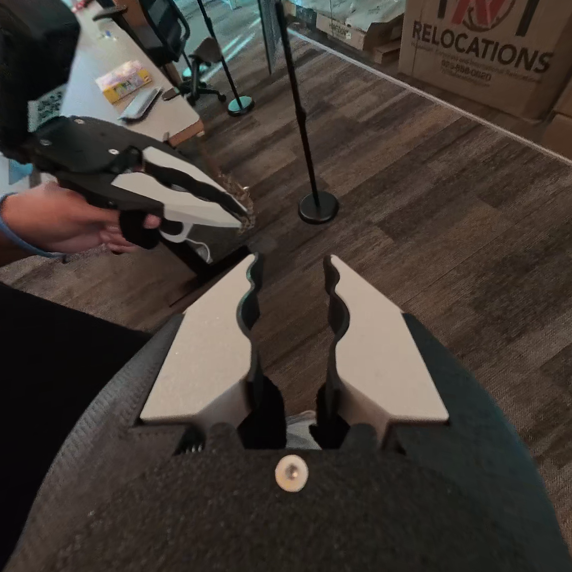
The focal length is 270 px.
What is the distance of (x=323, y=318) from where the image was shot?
4.402 feet

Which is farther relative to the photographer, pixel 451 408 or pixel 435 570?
pixel 451 408

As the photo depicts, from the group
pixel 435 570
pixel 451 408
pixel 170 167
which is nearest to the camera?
pixel 435 570

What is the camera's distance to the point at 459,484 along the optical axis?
50 millimetres

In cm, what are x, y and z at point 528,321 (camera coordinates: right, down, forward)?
(102.7, 14.8, 110.5)

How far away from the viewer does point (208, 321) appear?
0.299ft

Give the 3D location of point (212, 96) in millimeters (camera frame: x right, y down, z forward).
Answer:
(-691, -1798, 2605)

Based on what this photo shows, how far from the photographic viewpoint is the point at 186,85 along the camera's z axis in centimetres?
240.5

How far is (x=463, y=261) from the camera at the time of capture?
1.292m

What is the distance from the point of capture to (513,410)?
0.987 m

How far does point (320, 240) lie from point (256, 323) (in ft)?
1.940

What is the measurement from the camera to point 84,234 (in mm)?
269

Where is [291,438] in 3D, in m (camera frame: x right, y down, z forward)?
(0.009, 0.244, 0.435)

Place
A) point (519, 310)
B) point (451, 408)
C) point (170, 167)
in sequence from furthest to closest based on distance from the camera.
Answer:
point (519, 310)
point (170, 167)
point (451, 408)

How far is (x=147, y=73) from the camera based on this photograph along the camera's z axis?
113.0 cm

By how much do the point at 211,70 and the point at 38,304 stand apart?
11.419 ft

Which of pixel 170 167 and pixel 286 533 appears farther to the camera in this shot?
pixel 170 167

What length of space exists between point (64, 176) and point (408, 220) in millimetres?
1545

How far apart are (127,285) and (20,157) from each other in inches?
68.38

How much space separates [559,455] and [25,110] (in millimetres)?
1502

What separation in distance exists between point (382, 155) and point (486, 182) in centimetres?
62.3

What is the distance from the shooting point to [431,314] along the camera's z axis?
4.000ft

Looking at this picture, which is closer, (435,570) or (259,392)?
(435,570)
